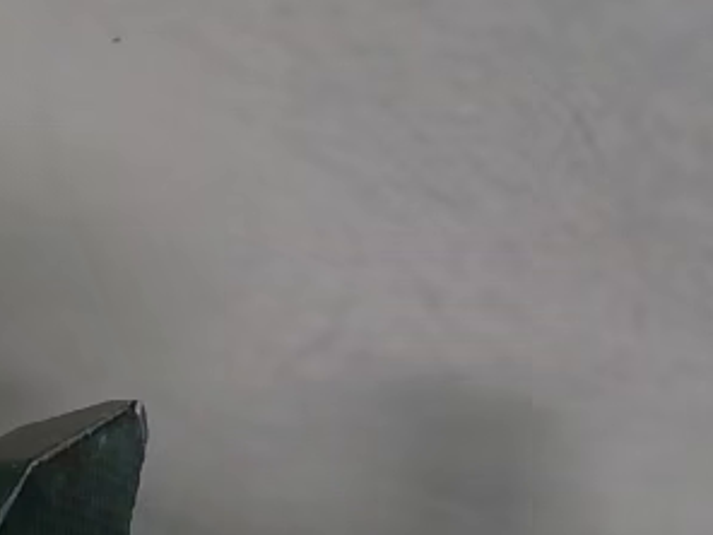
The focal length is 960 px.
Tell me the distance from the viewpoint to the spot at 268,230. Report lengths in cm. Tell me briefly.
Estimated at 16.5 centimetres.
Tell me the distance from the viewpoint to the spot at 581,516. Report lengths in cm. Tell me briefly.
Estimated at 15.1 centimetres.
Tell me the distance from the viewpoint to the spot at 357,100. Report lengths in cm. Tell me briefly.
Estimated at 18.7 centimetres.
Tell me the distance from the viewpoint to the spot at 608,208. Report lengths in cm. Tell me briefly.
Estimated at 19.2 centimetres.
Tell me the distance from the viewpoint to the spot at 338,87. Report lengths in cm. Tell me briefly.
Estimated at 18.7 centimetres.
